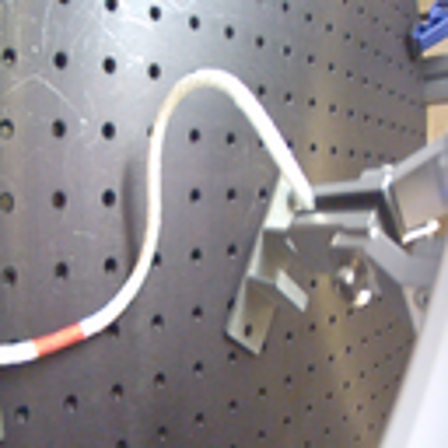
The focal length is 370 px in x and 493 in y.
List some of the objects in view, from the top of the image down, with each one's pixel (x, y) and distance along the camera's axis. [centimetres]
1. metal bracket: [435, 68]; 37.2 cm
2. metal bracket: [267, 281]; 20.2 cm

